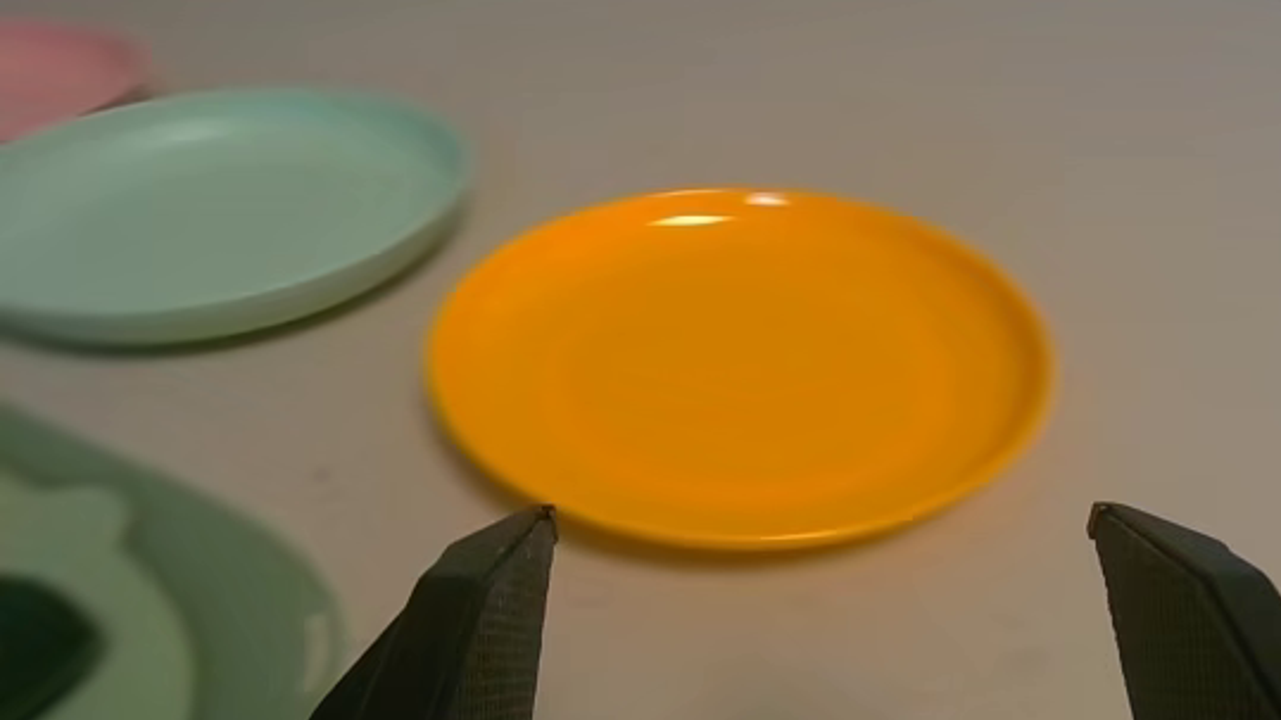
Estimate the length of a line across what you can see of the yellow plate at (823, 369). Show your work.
Real size: about 18.9 cm
Endpoints: (431, 369), (1051, 369)
Size in the image = 1051 - 431 = 620 px
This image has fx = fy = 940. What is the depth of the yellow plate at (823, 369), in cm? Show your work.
Depth = focal length * real size / size in the image = 940 * 18.9 / 620 = 28.7 cm
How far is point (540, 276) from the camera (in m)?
0.330
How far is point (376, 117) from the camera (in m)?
0.428
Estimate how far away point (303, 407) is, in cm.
29.7
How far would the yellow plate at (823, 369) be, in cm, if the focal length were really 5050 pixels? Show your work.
Depth = focal length * real size / size in the image = 5050 * 18.9 / 620 = 153.9 cm
